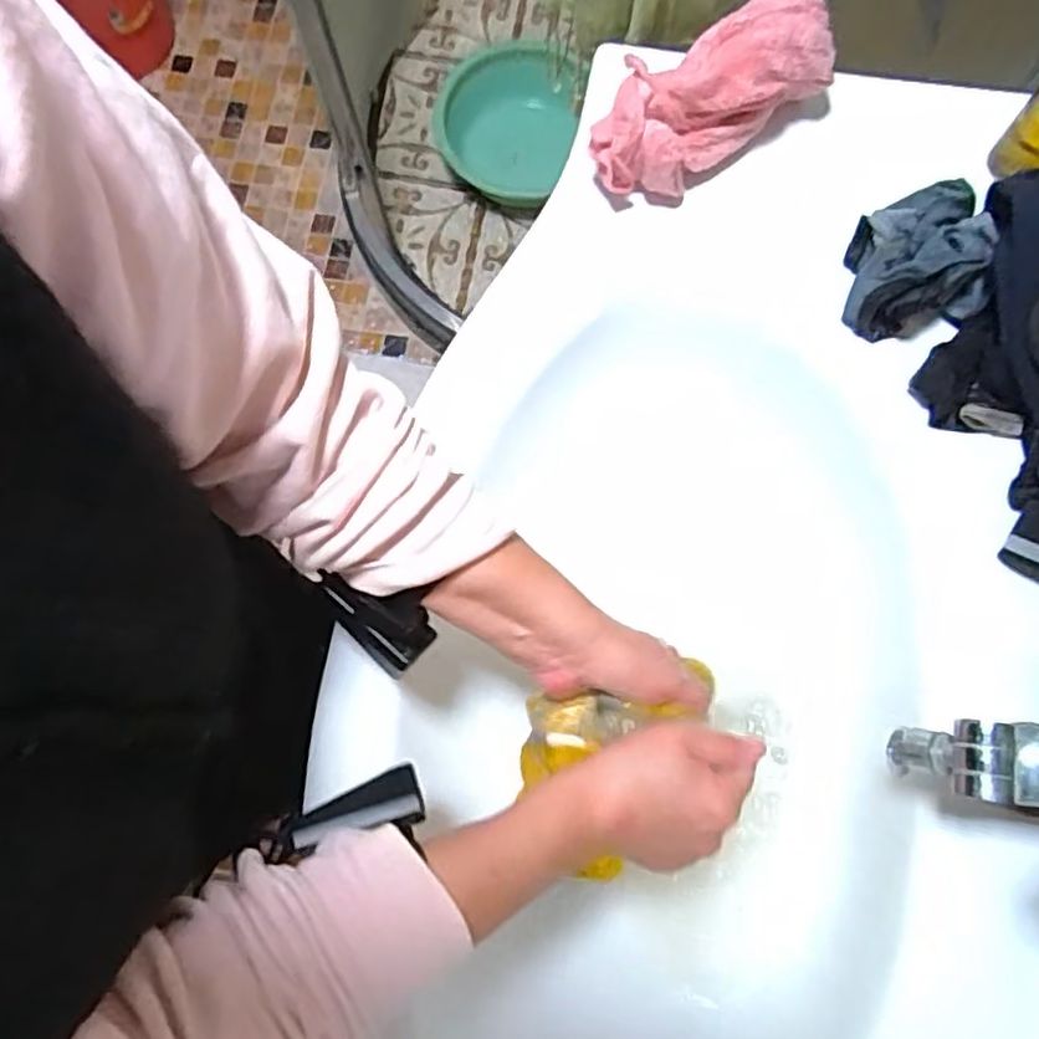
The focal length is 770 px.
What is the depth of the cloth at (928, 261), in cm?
54.0
